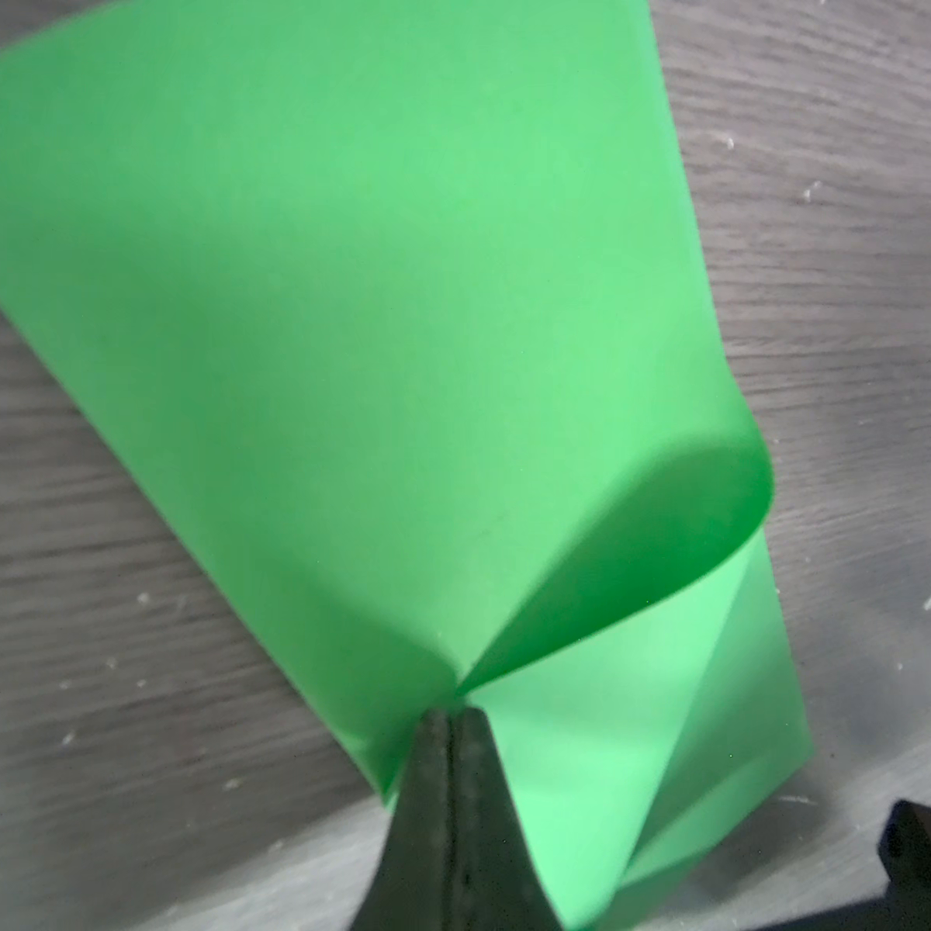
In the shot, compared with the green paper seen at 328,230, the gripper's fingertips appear lower.
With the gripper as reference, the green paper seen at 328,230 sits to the left.
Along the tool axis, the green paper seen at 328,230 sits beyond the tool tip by 0.6 inches.
